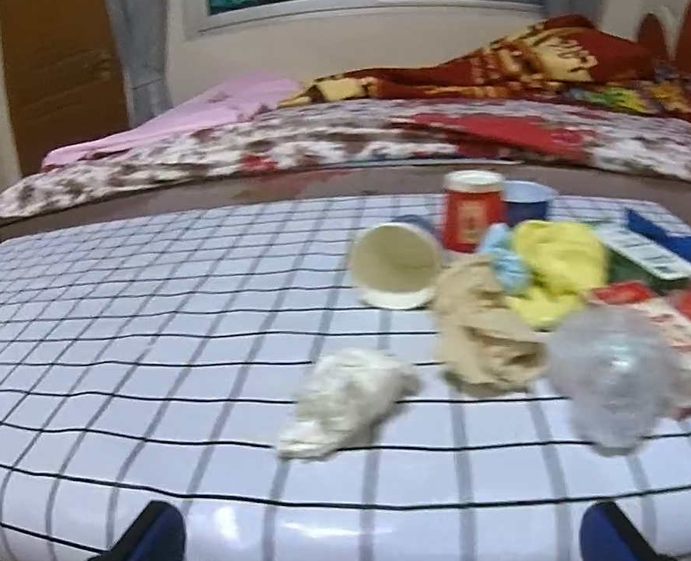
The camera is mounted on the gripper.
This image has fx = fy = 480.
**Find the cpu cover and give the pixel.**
Not in view.

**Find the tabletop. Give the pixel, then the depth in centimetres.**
(82, 334), 37.3 cm

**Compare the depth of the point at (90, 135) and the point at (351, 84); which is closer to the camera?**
The point at (351, 84).

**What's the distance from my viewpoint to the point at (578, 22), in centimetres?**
148.1 cm.

